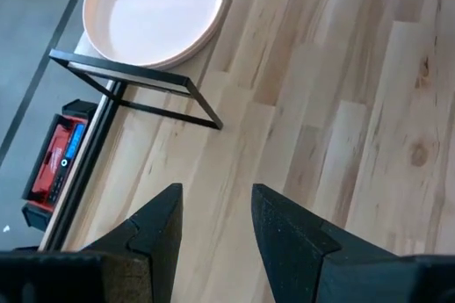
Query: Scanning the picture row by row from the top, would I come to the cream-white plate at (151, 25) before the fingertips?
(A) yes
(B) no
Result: A
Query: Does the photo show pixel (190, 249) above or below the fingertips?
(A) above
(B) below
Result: B
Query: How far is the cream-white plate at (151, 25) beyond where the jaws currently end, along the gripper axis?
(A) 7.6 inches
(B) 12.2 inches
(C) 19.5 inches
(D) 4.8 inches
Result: B
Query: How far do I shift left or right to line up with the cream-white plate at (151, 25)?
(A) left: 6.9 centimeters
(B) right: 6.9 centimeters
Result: A
